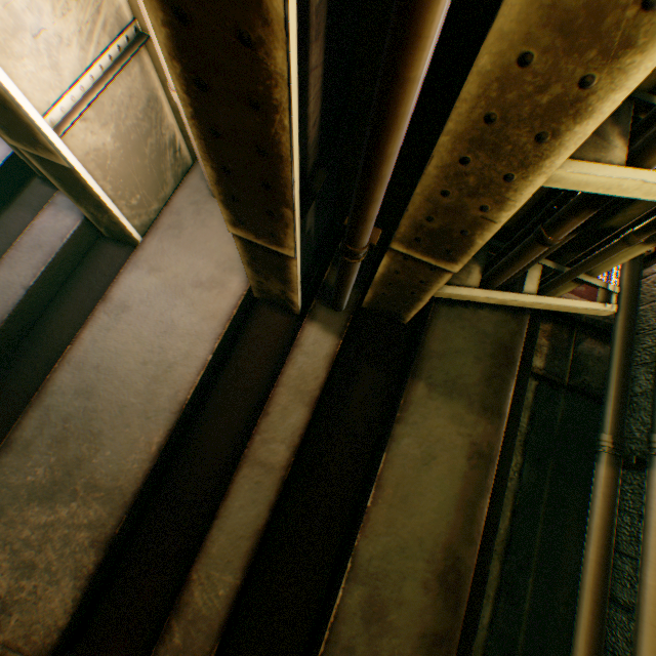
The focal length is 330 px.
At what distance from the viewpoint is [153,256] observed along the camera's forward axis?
13.8 feet

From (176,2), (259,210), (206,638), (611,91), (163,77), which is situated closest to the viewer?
(176,2)

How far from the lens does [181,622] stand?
309cm

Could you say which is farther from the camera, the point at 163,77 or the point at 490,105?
the point at 163,77

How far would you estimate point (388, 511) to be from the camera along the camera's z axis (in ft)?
11.5

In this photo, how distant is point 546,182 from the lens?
2.11m

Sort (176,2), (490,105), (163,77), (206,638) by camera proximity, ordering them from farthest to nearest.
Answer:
(163,77) > (206,638) > (490,105) > (176,2)

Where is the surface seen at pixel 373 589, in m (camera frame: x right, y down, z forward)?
(0.46, 2.62, 3.28)

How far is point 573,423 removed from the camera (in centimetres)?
480

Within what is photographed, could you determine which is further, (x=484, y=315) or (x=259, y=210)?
(x=484, y=315)

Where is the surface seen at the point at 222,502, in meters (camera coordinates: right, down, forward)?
(-1.09, 1.82, 3.41)

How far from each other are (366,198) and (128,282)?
11.0ft

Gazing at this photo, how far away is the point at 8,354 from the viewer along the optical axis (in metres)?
4.01

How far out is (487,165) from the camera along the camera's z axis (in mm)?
1969

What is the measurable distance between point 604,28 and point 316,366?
3.33 meters

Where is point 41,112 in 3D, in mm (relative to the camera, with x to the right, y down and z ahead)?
(-2428, -1828, 2779)

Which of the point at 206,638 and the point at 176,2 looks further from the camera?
the point at 206,638

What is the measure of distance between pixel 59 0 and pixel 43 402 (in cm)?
369

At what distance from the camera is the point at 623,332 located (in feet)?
12.1

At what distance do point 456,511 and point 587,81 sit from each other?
3.74 meters

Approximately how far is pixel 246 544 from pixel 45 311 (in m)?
3.83

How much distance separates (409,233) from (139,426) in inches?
135

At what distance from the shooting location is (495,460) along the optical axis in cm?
386
